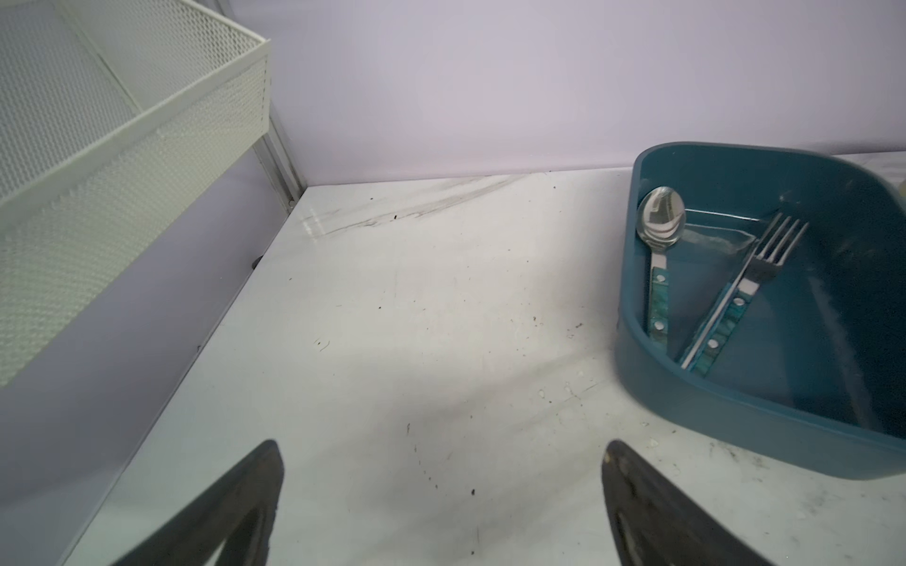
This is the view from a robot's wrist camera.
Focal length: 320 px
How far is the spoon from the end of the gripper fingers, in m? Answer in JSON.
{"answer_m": 0.303}
